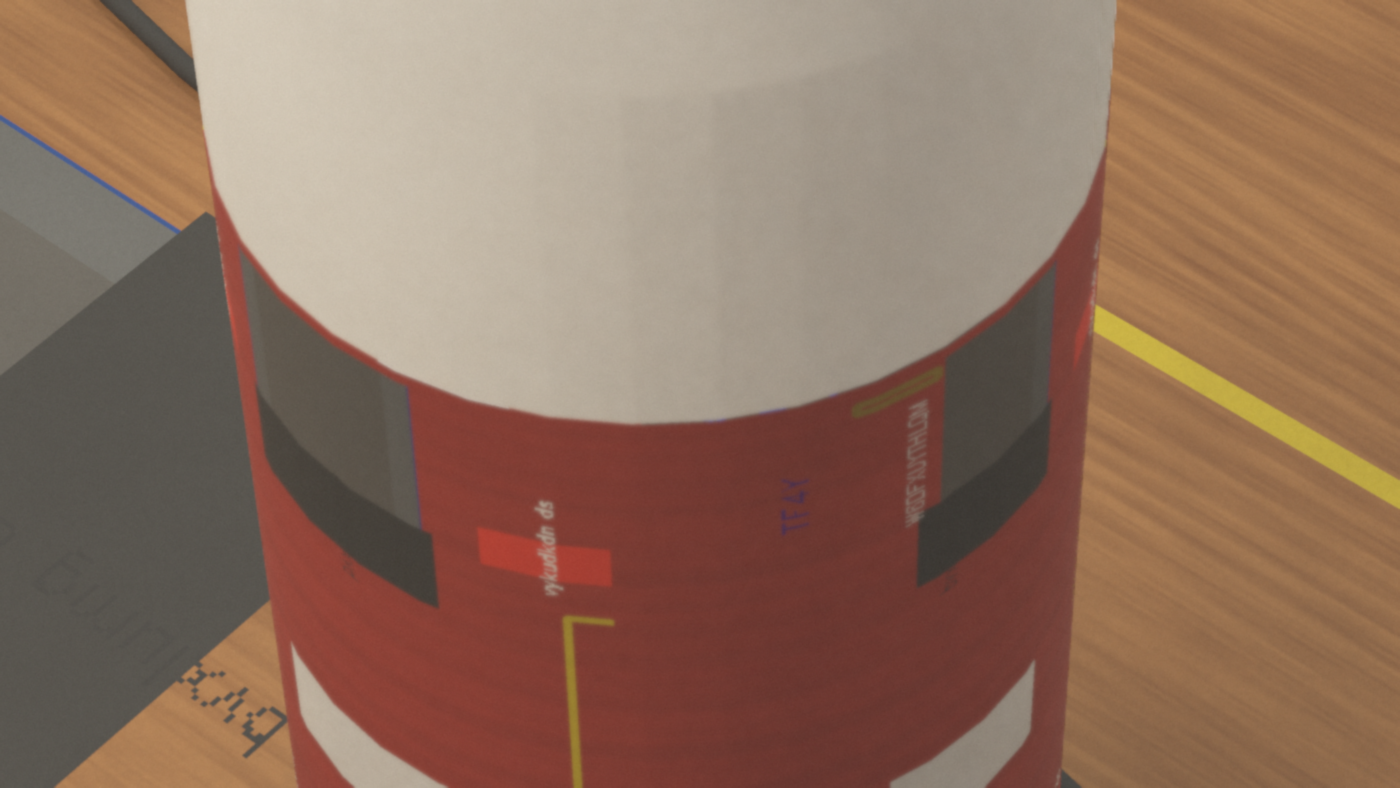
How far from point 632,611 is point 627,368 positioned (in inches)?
1.18

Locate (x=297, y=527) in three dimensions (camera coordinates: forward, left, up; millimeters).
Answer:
(383, 35, -12)

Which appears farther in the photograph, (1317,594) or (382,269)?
(1317,594)

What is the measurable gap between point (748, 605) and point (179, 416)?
0.644 feet

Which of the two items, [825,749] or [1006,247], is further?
[825,749]

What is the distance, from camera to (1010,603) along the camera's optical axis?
387 millimetres

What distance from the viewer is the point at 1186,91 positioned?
1.912 ft

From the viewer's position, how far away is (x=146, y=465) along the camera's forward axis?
1.780ft

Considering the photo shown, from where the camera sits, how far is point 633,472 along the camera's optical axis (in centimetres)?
35.1

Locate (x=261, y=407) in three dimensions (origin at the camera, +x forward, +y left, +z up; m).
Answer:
(0.377, 0.037, -0.001)

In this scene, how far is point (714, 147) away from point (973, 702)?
8.5 centimetres

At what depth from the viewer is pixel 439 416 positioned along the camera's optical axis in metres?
0.352

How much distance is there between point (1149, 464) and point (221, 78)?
217 millimetres

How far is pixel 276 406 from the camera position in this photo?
37.2cm

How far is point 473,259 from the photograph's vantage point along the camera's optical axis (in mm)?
336

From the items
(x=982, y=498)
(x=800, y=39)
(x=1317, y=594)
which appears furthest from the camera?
(x=1317, y=594)

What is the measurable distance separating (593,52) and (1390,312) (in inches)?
10.08

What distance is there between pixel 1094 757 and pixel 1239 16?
4.96 inches

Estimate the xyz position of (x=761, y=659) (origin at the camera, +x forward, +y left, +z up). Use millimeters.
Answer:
(370, -5, -22)

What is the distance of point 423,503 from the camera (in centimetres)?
36.2

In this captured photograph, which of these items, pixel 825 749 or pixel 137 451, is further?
pixel 137 451

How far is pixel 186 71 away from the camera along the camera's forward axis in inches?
23.01

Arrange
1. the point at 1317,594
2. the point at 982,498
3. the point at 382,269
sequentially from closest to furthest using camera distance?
the point at 382,269 → the point at 982,498 → the point at 1317,594
